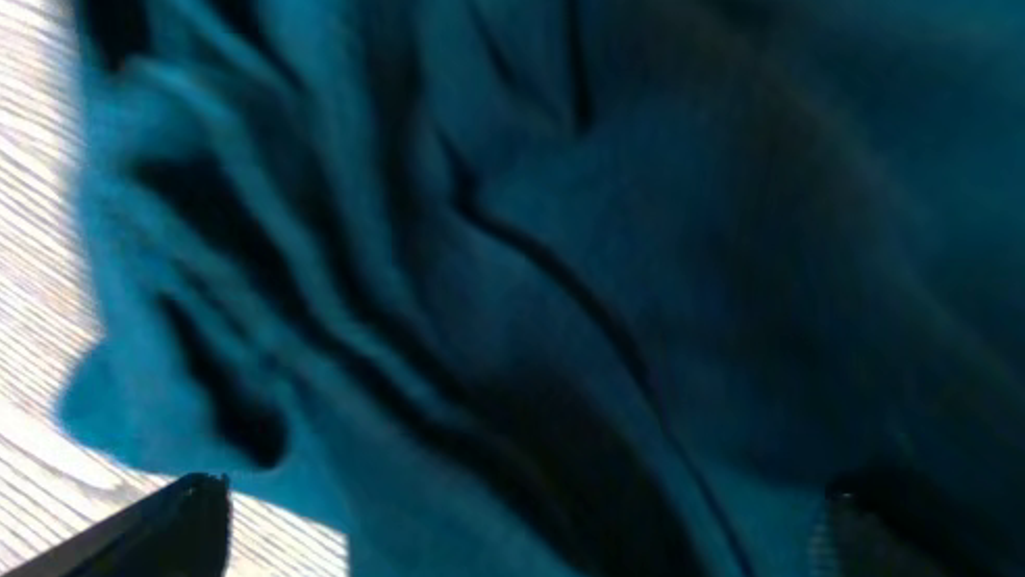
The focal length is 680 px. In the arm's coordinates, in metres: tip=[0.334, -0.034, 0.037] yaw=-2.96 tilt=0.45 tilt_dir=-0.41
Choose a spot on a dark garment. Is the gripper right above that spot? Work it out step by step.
Dark garment: pixel (638, 213)
Where the gripper would land: (601, 410)
Gap right in the image ~ 0.006 m
Gap up in the image ~ 0.039 m
Image right, in the arm's axes = (cos(yaw), sin(yaw)) = (cos(-2.96), sin(-2.96)) = (-0.984, -0.181)
Image up, in the arm's axes = (-sin(yaw), cos(yaw)) = (0.181, -0.984)
Move = gap right * image right + gap up * image up = 0.006 * (-0.984, -0.181) + 0.039 * (0.181, -0.984) = (0.001, -0.039) m
New position = tip + move = (0.334, -0.034) + (0.001, -0.039) = (0.335, -0.073) m
Distance to move = sqrt(0.001**2 + (-0.039)**2) = 0.039 m
Lined up (within 0.02 m)? 0.039 >= 0.02, so no
